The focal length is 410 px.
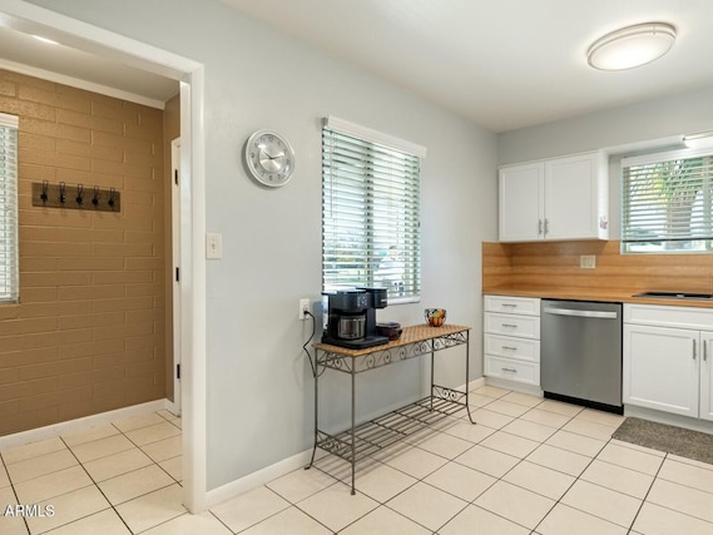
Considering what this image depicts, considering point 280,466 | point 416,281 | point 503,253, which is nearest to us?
point 280,466

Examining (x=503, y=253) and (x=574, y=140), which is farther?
(x=503, y=253)

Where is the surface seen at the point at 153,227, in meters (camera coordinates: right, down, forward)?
(-1.67, -0.33, 3.41)

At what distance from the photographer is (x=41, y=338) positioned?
9.40 feet

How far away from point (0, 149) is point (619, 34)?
3.90 m

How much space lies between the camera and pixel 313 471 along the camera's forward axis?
242 centimetres

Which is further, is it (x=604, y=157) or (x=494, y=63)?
(x=604, y=157)

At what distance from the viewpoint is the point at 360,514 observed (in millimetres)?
1993

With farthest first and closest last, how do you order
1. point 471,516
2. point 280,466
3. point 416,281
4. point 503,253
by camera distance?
point 503,253 > point 416,281 > point 280,466 > point 471,516

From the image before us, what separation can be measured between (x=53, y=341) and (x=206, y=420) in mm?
1635

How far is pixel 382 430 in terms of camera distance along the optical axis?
2854 mm

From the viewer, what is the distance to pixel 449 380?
359 centimetres

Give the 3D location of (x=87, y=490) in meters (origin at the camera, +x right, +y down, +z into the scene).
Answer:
(-1.44, 1.20, 2.23)

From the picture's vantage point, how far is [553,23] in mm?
2244

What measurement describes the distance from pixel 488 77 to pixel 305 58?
1.35 m

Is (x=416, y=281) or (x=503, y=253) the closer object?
(x=416, y=281)

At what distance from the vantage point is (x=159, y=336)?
345 cm

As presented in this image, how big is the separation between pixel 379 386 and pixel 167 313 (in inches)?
73.7

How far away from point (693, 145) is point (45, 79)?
4.94 m

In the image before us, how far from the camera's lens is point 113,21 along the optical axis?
1764mm

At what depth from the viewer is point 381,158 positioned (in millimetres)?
2981

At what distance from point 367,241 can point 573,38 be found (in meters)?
1.75

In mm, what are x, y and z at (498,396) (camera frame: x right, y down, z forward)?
(1286, 1170, 3678)
